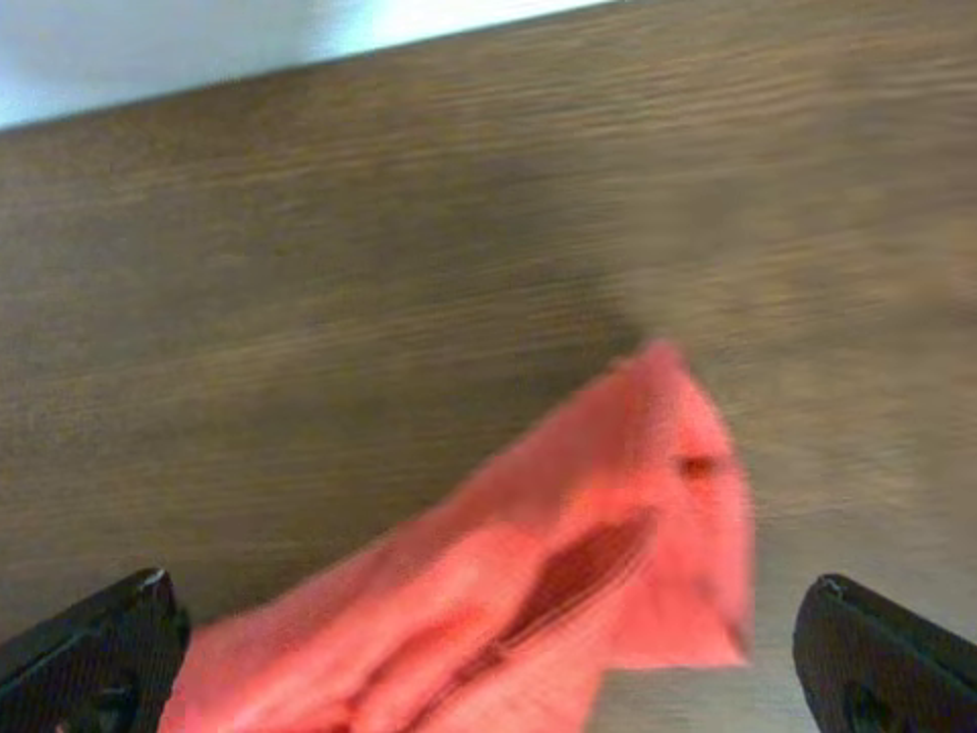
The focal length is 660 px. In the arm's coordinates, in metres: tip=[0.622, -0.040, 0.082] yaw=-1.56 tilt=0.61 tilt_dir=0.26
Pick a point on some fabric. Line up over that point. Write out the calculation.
Fabric: pixel (568, 573)
Spot straight below the gripper: (540, 549)
Error right in the picture ≈ 0.008 m
Error up in the picture ≈ -0.006 m
Picture right, in the arm's axes = (cos(yaw), sin(yaw)) = (cos(-1.56), sin(-1.56)) = (0.011, -1.000)
Picture up, in the arm's axes = (-sin(yaw), cos(yaw)) = (1.000, 0.011)
Move = error right × picture right + error up × picture up = 0.008 × (0.011, -1.000) + (-0.006) × (1.000, 0.011) = (-0.006, -0.008) m
Goal = tip + move = (0.622, -0.040) + (-0.006, -0.008) = (0.616, -0.048) m
Distance to move = √((-0.006)² + (-0.008)²) = 0.010 m
Lined up before the move (within 0.02 m)? 0.010 < 0.02, so yes
